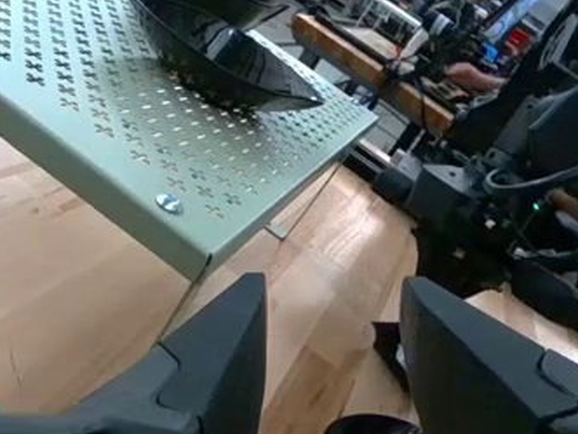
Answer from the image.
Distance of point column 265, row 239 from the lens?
Close to 51.8cm.
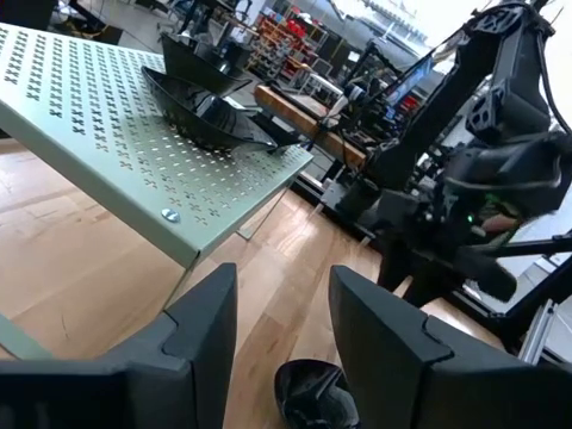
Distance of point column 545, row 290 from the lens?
Close to 93.7cm.
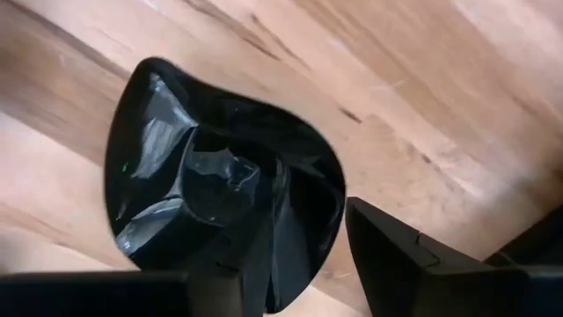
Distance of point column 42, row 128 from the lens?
Close to 11.4cm.
